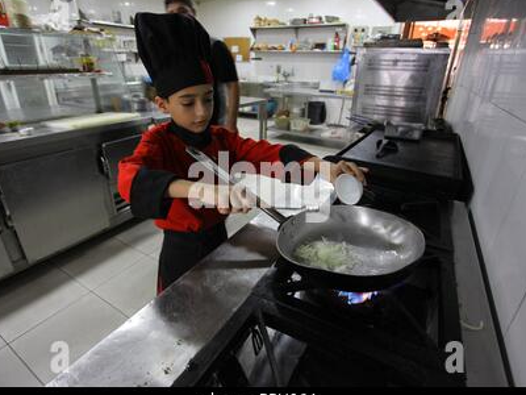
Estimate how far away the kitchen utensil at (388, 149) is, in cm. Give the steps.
Endpoints: (376, 148), (398, 148)
Physical size ~ 8.0 cm
Apparent size = 398 - 376 = 22 px
Focal length ~ 300 px
Distance from the camera = focal length * physical size / apparent size = 300 * 8.0 / 22 = 109.1 cm
